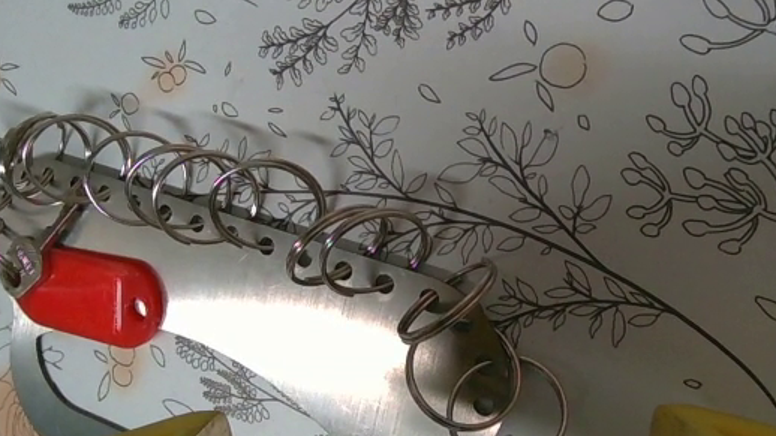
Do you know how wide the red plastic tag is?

0.022 meters.

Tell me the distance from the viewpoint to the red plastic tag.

0.147 meters.

